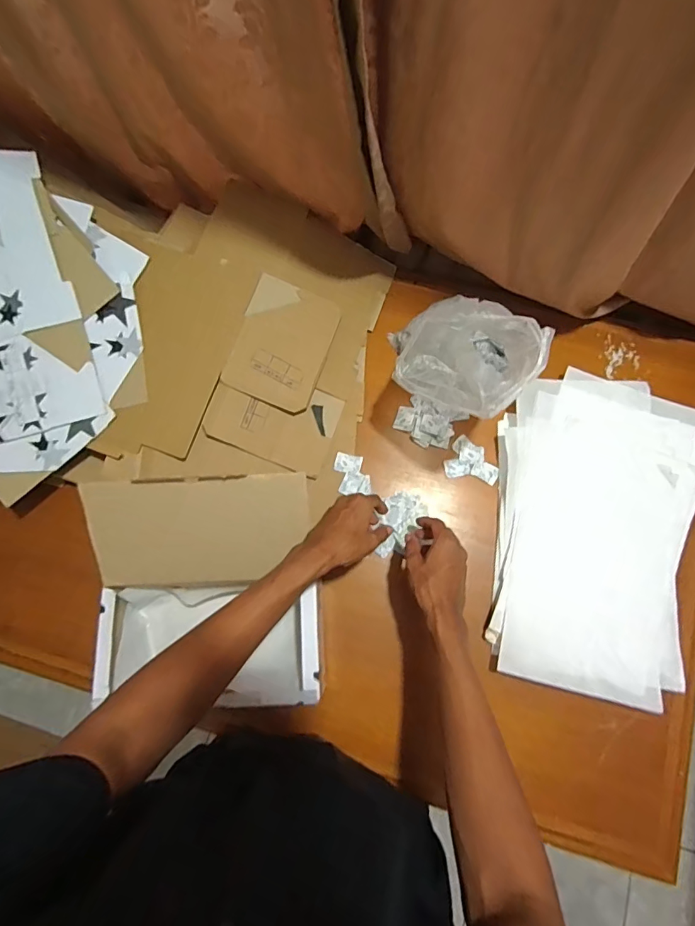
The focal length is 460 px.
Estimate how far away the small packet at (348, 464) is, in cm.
72.6
